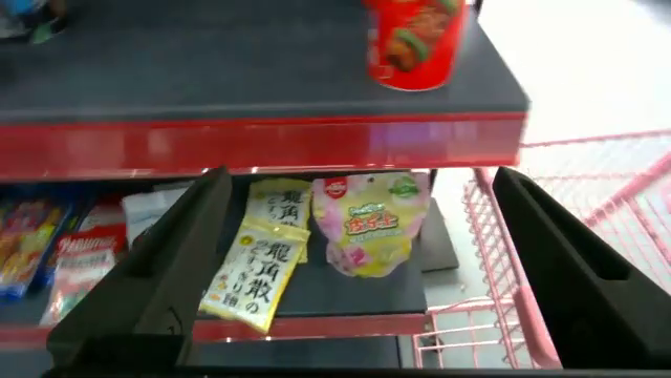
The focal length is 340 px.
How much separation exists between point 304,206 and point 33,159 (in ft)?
1.609

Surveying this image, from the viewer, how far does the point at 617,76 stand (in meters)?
1.709

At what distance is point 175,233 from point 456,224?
132.8cm

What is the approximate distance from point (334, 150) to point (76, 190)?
2.348 feet

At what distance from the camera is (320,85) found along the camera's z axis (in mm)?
261

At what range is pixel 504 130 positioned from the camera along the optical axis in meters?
0.259

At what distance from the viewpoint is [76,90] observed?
0.261 meters

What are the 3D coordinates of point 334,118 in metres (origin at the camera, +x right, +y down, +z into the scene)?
(-0.001, -0.051, 0.244)

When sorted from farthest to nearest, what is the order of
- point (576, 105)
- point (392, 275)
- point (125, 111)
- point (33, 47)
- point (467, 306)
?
point (576, 105) → point (467, 306) → point (392, 275) → point (33, 47) → point (125, 111)

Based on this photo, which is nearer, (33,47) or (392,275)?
(33,47)

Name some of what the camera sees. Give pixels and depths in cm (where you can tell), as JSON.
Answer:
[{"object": "red can", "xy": [413, 42], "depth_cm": 22.7}, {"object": "pink wire cart", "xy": [533, 323]}]

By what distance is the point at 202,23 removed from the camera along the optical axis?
1.124ft

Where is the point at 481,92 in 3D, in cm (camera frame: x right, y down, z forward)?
(11.1, -7.3, 25.9)

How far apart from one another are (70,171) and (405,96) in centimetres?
25.4

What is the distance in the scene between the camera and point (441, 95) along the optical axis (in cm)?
25.6

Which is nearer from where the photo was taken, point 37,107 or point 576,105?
point 37,107

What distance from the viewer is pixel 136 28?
337mm

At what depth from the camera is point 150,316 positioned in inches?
2.67
